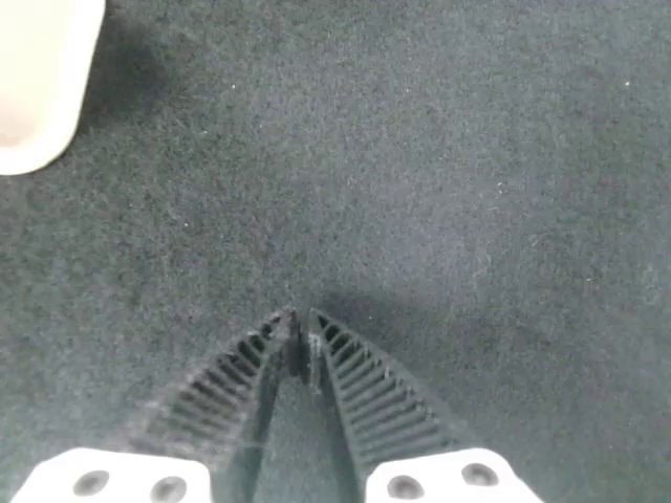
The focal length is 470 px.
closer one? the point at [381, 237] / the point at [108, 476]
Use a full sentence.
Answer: Measured from the camera, the closer of the point at [381, 237] and the point at [108, 476] is the point at [108, 476].
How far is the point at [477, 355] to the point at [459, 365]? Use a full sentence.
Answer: Taking depth into account, the point at [477, 355] and the point at [459, 365] are 0.7cm apart.
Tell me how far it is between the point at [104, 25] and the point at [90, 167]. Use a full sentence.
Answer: The Euclidean distance from the point at [104, 25] to the point at [90, 167] measures 4.2cm.
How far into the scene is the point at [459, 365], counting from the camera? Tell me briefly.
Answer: From the lens, the point at [459, 365] is about 14.7cm away.
